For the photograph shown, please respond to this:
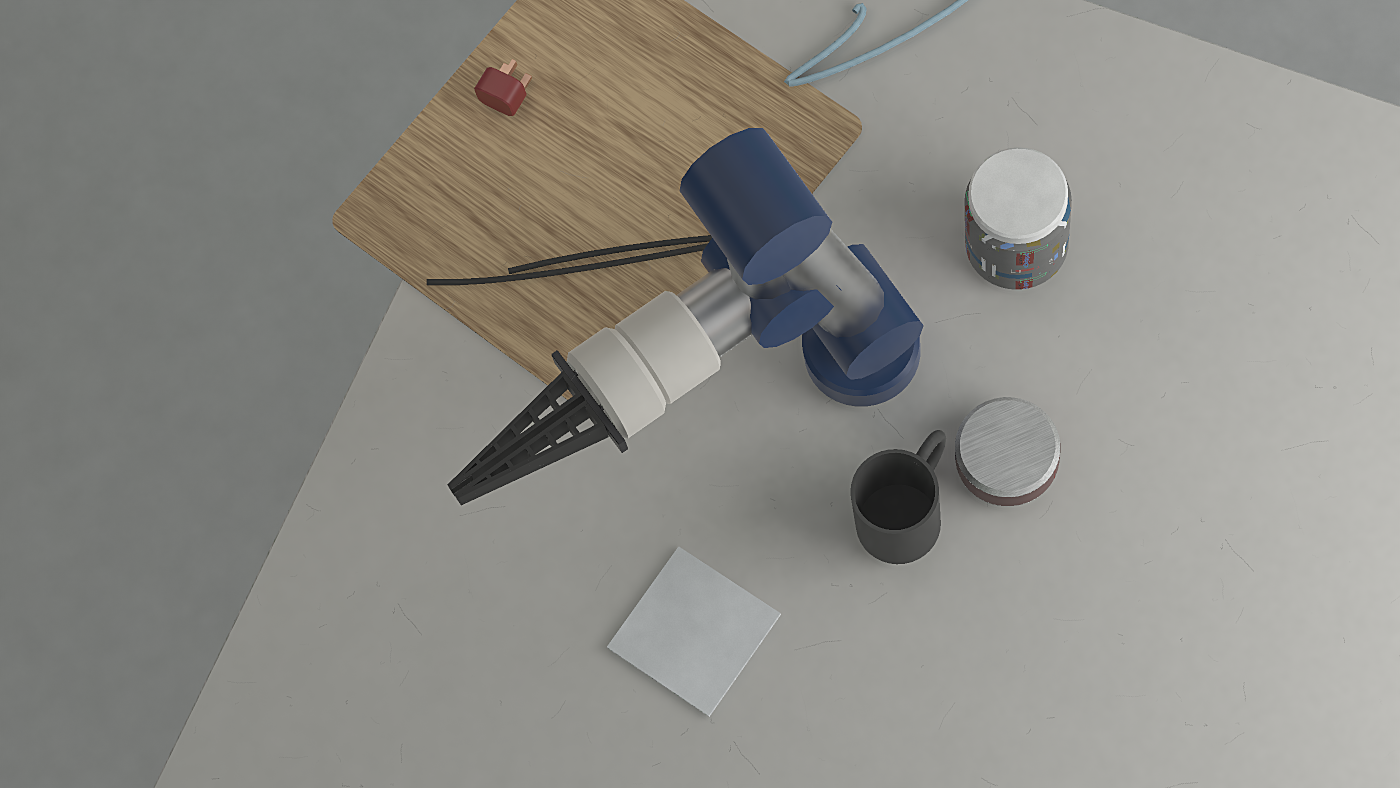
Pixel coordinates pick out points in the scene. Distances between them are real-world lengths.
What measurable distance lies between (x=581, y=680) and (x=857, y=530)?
25.5 centimetres

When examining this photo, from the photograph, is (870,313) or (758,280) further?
(870,313)

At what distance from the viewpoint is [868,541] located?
220.0 centimetres

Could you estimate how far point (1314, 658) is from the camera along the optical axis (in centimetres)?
217.4

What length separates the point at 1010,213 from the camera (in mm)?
2199

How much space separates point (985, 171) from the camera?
7.261 feet

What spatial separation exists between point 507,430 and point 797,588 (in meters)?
0.329

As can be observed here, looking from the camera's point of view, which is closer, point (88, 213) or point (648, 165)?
point (648, 165)

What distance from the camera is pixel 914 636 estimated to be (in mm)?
2211

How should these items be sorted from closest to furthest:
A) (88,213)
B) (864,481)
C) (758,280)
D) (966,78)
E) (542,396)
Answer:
(758,280), (542,396), (864,481), (966,78), (88,213)

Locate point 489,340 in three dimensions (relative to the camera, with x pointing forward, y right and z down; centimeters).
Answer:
(232.7, -17.9, -4.5)

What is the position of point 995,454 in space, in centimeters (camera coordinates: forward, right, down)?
(221.7, 23.9, 4.9)

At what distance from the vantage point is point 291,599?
7.459 feet

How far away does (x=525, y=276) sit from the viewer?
92.02 inches

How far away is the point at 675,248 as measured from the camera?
233.7 centimetres

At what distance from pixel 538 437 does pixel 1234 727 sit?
0.604 m

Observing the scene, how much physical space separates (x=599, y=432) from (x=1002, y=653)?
0.403m
